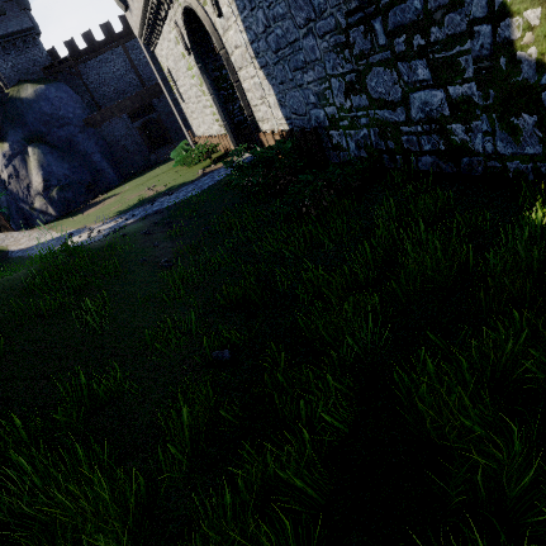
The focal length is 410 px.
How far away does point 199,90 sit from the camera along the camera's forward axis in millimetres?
24962

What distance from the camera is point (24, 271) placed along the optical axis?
10867mm

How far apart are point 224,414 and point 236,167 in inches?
560

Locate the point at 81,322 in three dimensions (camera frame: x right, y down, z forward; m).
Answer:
(-3.45, 0.92, 7.32)

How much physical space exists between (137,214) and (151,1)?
36.6ft

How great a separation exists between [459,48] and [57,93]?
4010 cm

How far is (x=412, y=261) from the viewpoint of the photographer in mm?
5453

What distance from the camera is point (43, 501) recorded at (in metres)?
3.34

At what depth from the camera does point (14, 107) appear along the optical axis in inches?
1487

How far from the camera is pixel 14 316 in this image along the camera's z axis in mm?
7476

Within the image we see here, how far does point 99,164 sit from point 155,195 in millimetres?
18034

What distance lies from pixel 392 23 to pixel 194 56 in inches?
612

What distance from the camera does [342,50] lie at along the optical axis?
9.96 metres

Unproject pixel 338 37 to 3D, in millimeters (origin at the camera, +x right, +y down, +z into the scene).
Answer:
(1502, -5241, 9860)

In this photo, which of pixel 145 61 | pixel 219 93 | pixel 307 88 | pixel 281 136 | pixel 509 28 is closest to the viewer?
pixel 509 28

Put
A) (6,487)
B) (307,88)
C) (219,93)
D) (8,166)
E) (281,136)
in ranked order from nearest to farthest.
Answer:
(6,487) → (307,88) → (281,136) → (219,93) → (8,166)

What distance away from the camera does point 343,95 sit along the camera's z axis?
10829 millimetres

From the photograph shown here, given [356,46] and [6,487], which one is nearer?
[6,487]

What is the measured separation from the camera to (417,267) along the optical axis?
5.44 metres

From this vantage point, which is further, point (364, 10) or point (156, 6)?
point (156, 6)

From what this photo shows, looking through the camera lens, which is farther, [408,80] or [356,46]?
[356,46]

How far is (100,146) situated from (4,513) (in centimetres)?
4015

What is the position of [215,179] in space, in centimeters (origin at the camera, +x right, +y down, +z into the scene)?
(-266, -428, 1977)
